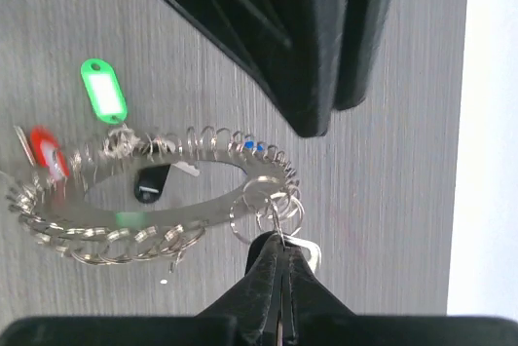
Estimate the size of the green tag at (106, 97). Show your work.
True span ~ 4.7 cm
Opposite edges: (93, 59), (115, 124)
Span in pixels = sqrt((115 - 93)**2 + (124 - 59)**2) = 69 px
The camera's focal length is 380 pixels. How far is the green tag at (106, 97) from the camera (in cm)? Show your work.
Distance = focal length * true span / span in pixels = 380 * 4.7 / 69 = 25.9 cm
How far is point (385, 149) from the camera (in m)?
0.504
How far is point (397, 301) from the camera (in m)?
0.559
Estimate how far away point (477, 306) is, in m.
0.659
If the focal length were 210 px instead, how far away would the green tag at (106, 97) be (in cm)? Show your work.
Distance = focal length * true span / span in pixels = 210 * 4.7 / 69 = 14.3 cm
